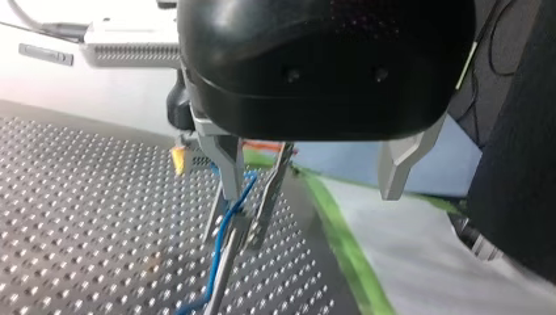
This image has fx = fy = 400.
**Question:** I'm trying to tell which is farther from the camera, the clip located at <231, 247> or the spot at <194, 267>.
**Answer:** spot at <194, 267>

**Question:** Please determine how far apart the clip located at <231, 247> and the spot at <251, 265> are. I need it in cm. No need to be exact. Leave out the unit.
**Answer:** 18

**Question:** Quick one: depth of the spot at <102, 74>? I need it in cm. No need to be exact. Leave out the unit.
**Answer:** 99

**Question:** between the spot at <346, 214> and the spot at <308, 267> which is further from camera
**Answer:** spot at <346, 214>

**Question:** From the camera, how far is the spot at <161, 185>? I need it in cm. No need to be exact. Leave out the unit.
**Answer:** 48

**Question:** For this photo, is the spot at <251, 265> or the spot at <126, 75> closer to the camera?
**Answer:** spot at <251, 265>

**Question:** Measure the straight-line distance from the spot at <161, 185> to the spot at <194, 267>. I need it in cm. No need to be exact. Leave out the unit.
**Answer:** 16

